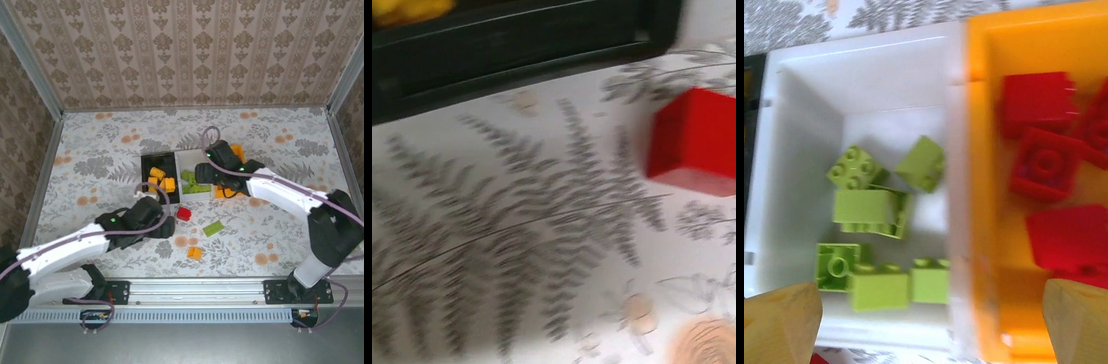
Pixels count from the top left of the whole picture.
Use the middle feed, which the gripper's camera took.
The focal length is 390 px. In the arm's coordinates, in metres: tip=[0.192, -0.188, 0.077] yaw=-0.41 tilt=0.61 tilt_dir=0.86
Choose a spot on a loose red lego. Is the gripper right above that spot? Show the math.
Loose red lego: at (713, 142)
Where the gripper would land: (516, 307)
Gap right in the image: about 0.069 m
Gap up in the image: about 0.060 m
Image right, in the arm's axes = (cos(yaw), sin(yaw)) = (cos(-0.41), sin(-0.41)) = (0.917, -0.399)
Image up, in the arm's axes = (-sin(yaw), cos(yaw)) = (0.399, 0.917)
Move = gap right * image right + gap up * image up = 0.069 * (0.917, -0.399) + 0.060 * (0.399, 0.917) = (0.087, 0.027) m
New position = tip + move = (0.192, -0.188) + (0.087, 0.027) = (0.279, -0.161) m
Length of the move = sqrt(0.087^2 + 0.027^2) = 0.091 m
Lined up (within 0.02 m)? 0.091 >= 0.02, so no
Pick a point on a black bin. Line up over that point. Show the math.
Black bin: at (490, 42)
Where the gripper would land: (516, 307)
Gap right in the image: about -0.014 m
Gap up in the image: about 0.089 m
Image right, in the arm's axes = (cos(yaw), sin(yaw)) = (cos(-0.41), sin(-0.41)) = (0.917, -0.399)
Image up, in the arm's axes = (-sin(yaw), cos(yaw)) = (0.399, 0.917)
Move = gap right * image right + gap up * image up = -0.014 * (0.917, -0.399) + 0.089 * (0.399, 0.917) = (0.023, 0.087) m
New position = tip + move = (0.192, -0.188) + (0.023, 0.087) = (0.215, -0.101) m
Length of the move = sqrt(0.023^2 + 0.087^2) = 0.090 m
Already lined up (within 0.02 m)? 0.090 >= 0.02, so no
